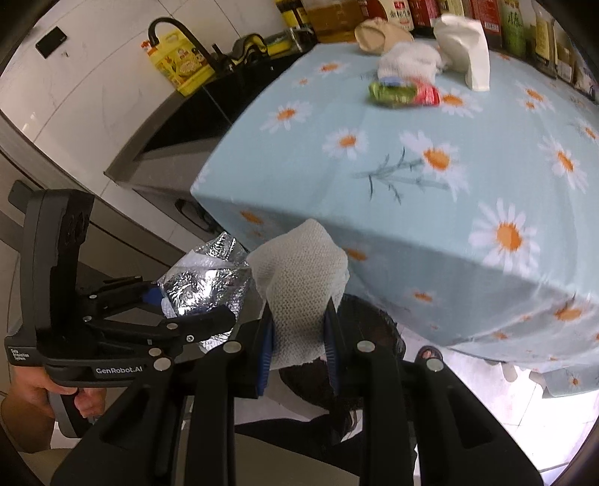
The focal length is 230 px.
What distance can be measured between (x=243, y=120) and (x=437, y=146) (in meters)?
0.235

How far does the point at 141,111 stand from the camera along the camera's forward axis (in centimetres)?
48.1

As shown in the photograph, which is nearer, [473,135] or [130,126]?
[473,135]

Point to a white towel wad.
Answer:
(407, 62)

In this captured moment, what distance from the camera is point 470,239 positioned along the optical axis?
0.106 m

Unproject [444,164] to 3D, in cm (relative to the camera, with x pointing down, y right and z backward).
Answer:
(-6.0, 10.5, -13.1)

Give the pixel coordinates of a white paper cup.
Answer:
[467,56]

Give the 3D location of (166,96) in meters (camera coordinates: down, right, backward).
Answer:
(-0.480, -0.412, -0.522)

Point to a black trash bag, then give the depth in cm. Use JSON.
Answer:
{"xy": [370, 329], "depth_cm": 47.0}

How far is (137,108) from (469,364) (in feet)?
4.848

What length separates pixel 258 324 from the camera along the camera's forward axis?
0.096m

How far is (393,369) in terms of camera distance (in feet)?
0.207

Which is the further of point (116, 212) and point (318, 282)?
point (116, 212)

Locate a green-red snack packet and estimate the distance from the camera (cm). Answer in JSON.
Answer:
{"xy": [400, 93], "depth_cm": 15.4}

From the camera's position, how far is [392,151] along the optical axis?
15.3cm

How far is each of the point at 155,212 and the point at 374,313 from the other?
2.297 feet

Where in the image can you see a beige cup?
(378, 33)

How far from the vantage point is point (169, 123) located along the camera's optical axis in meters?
0.509

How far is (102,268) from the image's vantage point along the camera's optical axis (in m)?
0.534

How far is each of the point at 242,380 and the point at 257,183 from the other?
0.164 m

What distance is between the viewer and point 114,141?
17.67 inches

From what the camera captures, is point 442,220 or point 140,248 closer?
point 442,220

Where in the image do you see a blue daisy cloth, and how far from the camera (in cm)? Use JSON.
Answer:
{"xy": [411, 157], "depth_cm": 14.4}
